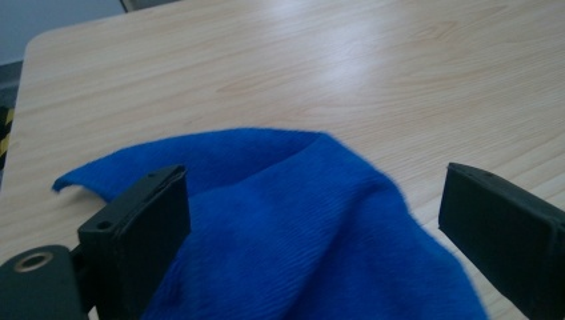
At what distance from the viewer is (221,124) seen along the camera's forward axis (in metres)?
0.224

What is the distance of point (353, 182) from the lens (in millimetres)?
148

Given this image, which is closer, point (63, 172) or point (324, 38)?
point (63, 172)

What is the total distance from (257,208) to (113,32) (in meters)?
0.287

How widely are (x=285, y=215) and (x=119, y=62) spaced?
0.798 feet

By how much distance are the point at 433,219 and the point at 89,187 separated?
20.6 centimetres

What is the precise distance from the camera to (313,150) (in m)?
0.163

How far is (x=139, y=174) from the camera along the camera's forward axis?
0.177m

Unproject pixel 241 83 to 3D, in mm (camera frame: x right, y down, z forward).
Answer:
(-36, -67, 252)

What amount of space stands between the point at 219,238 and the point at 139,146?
9.9 cm

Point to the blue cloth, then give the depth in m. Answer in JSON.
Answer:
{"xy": [313, 200], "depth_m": 0.143}

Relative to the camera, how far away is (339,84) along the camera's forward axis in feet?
0.812

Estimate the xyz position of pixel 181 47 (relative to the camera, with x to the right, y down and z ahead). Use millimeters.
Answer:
(-101, -113, 289)

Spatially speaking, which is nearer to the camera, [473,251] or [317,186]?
[473,251]

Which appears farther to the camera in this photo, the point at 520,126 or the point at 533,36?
the point at 533,36

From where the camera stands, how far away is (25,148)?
0.216 metres

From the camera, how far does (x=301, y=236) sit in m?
0.131

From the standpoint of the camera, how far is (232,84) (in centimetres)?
25.2
